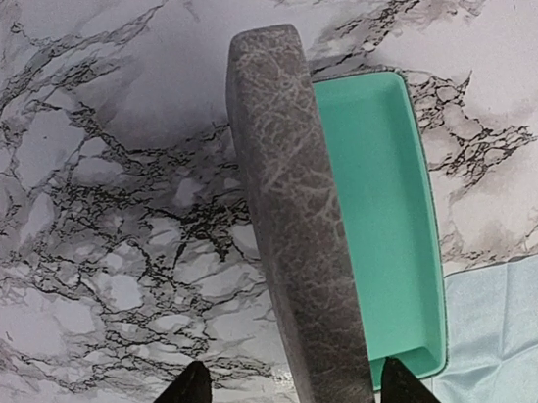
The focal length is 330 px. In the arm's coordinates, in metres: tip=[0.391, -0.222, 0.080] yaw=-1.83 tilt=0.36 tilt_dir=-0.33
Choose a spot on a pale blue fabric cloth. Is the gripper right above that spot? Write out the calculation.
Pale blue fabric cloth: at (512, 364)
Spot straight below the gripper: (295, 377)
Error right in the image ≈ 0.147 m
Error up in the image ≈ -0.062 m (measured parallel to the ground, though from here the point appears above the landing spot)
Image right, in the arm's axes = (cos(yaw), sin(yaw)) = (cos(-1.83), sin(-1.83)) = (-0.256, -0.967)
Image up, in the arm's axes = (-sin(yaw), cos(yaw)) = (0.967, -0.256)
Move = error right × image right + error up × image up = 0.147 × (-0.256, -0.967) + (-0.062) × (0.967, -0.256) = (-0.098, -0.126) m
Target = tip + move = (0.391, -0.222) + (-0.098, -0.126) = (0.293, -0.348) m
Length of the move = √((-0.098)² + (-0.126)²) = 0.160 m
Lined up (within 0.02 m)? 0.160 ≥ 0.02, so no
